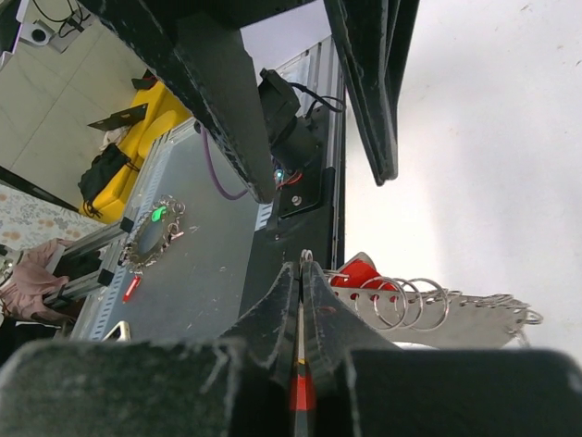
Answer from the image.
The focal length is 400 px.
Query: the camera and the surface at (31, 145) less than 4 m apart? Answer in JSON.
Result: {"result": true}
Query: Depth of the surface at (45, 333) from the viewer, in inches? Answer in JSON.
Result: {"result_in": 38.6}
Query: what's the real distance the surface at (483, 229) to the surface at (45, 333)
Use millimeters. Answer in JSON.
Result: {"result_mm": 1026}
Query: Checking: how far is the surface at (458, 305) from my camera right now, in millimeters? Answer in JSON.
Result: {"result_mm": 188}
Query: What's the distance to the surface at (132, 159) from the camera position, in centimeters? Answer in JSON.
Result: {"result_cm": 253.1}
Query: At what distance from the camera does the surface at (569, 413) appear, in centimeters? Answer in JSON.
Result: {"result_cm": 2.9}
